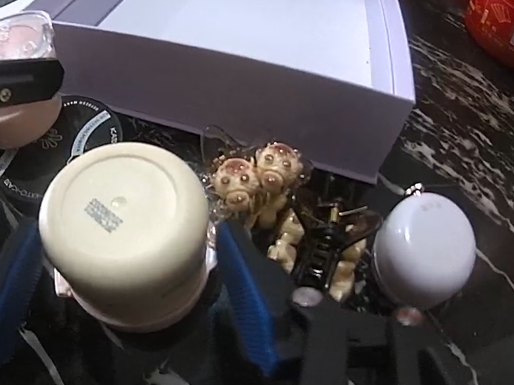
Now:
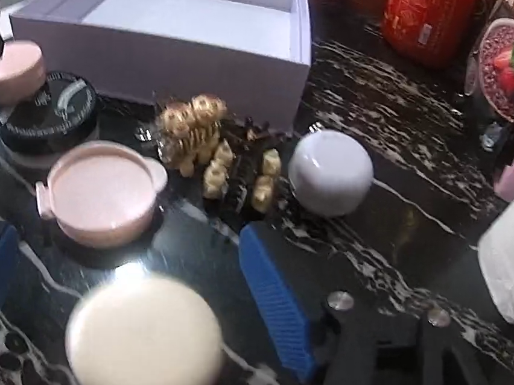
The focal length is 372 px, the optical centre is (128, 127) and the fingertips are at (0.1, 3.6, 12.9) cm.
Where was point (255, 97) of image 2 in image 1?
[335, 134]
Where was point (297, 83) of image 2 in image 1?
[392, 123]
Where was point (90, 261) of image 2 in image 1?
[110, 363]
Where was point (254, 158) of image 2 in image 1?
[337, 248]
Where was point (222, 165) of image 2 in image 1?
[290, 243]
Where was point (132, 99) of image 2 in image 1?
[175, 126]
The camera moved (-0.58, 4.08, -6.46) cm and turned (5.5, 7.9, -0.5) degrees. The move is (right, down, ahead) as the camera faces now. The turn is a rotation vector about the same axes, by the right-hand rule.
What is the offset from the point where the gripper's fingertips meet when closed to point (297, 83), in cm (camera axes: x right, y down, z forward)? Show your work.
Match in image 1: (392, 123)
Lens distortion: significant, but it mostly cancels in the depth
With the camera's turn undone = (392, 123) rotated by (-5.5, -7.9, 0.5) degrees = (322, 160)
Shift in y = 160 − 83 = 77 px
Pixels from centre = 160 − 127 = 33 px
Depth = (focal length × move down − pixels from centre × move ahead) / shift = (372 × 4.08 − 33 × (-6.46)) / 77 = (1517.76 − (-213.18)) / 77 = 1730.94 / 77 = 22.5 cm
Right of the camera ≈ 11.0 cm
Down from the camera ≈ -2.9 cm
From the fingertips = (right, down, depth) − fingertips = (11.0, -2.9, 22.5) − (0.1, 3.6, 12.9) = (10.9, -6.5, 9.6) cm
Between the fingers? no
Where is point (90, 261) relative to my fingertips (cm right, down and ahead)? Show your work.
Match in image 1: (110, 363)
Lens distortion: too large to triangulate
Estimated depth ≈ 18.4 cm
Right of the camera ≈ -2.0 cm
Down from the camera ≈ 7.0 cm
From the fingertips = (right, down, depth) − fingertips = (-2.0, 7.0, 18.4) − (0.1, 3.6, 12.9) = (-2.1, 3.4, 5.5) cm
Between the fingers? no
